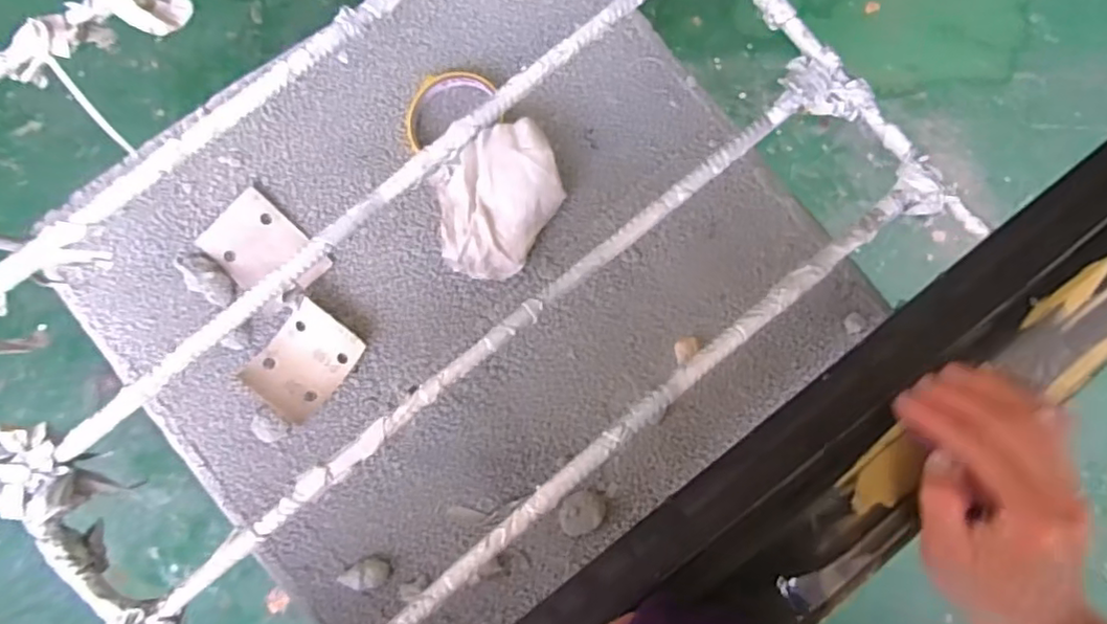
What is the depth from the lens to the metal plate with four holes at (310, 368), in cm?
53.3
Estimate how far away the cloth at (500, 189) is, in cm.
54.2
